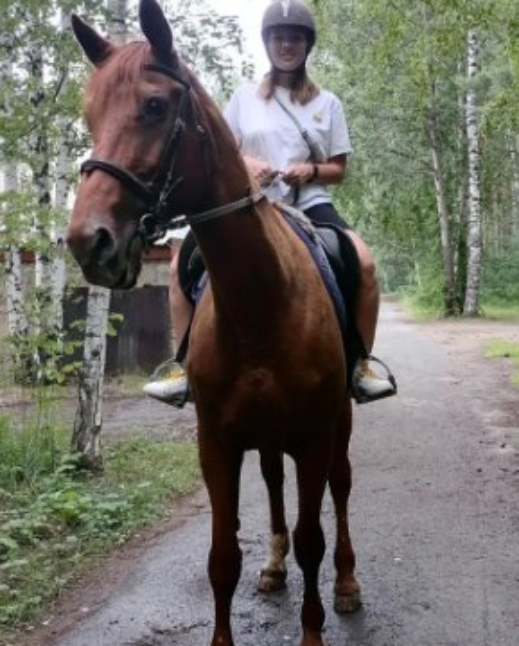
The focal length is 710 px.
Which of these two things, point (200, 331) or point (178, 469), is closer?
point (200, 331)

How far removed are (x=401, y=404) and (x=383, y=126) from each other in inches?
616

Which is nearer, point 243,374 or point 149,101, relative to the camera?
point 149,101

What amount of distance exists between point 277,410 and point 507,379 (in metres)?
9.64

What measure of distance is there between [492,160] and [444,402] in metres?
16.9

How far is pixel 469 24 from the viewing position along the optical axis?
8023 millimetres

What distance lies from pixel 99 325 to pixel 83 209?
4.47 meters

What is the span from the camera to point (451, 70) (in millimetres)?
21623

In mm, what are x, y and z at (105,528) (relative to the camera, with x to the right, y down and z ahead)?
(-1153, 1547, 5338)

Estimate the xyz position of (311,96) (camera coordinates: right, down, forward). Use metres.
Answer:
(0.29, -1.26, 3.98)

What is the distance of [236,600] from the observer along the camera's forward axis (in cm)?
414

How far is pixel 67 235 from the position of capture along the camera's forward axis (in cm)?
218

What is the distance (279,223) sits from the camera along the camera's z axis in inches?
127

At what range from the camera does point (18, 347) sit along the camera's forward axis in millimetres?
7059

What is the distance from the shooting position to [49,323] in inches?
274

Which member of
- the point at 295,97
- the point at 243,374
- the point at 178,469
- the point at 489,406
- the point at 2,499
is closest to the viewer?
the point at 243,374

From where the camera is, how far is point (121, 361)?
12.8 meters

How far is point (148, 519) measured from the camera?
5614 mm

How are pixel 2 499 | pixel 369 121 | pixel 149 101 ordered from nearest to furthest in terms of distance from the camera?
pixel 149 101 < pixel 2 499 < pixel 369 121

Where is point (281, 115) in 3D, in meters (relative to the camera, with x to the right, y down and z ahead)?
(0.12, -1.12, 3.89)

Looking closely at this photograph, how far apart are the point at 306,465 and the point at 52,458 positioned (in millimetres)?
3890

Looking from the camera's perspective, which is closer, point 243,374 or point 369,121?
point 243,374

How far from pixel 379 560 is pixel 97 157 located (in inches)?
133
